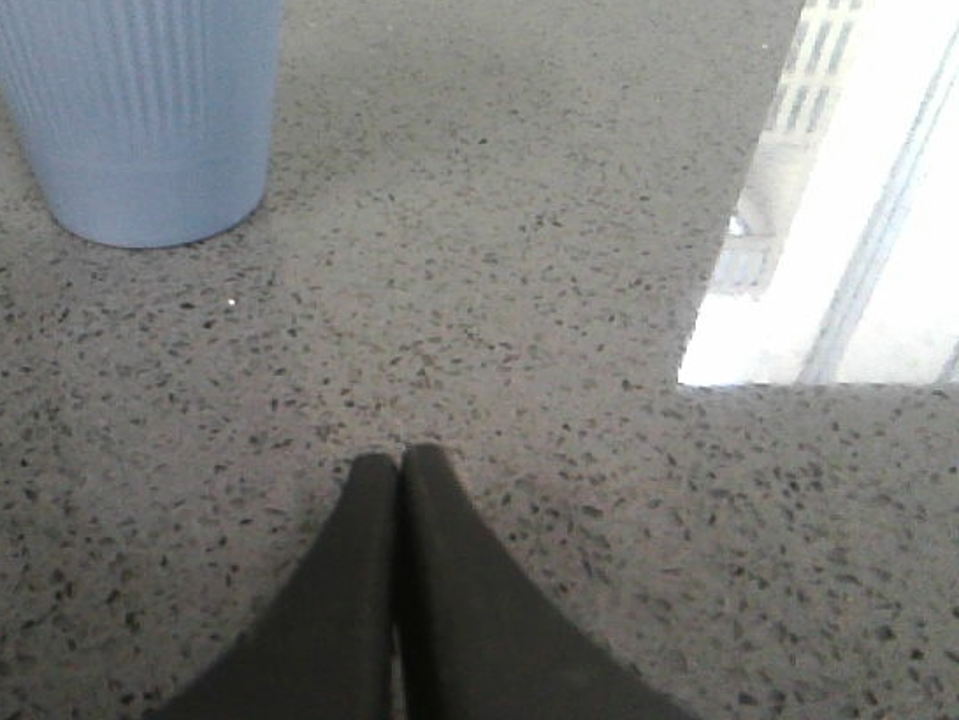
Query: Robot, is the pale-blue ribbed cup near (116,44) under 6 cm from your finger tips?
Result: No.
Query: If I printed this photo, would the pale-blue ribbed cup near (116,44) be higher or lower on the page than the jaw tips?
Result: Higher.
